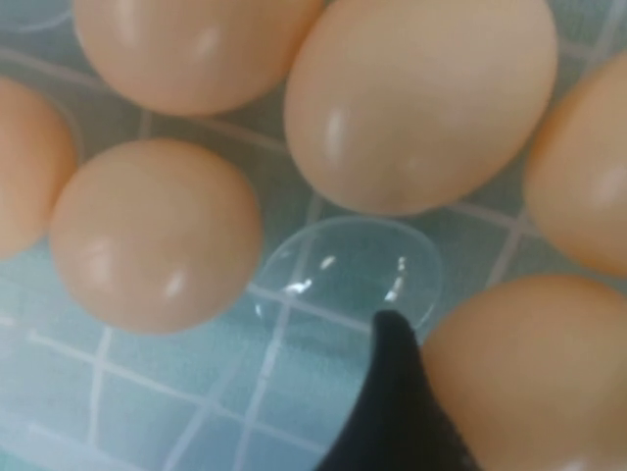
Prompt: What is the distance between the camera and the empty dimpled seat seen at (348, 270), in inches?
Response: About 6.0 in.

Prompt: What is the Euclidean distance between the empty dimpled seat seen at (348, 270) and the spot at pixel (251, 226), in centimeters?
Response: About 3.6 cm.

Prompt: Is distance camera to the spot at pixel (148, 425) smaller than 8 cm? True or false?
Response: False.

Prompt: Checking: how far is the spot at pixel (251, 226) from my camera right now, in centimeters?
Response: About 12.7 cm.

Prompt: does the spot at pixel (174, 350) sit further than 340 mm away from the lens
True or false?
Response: False.

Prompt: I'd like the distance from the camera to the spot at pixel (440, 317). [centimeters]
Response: About 15.1 cm.

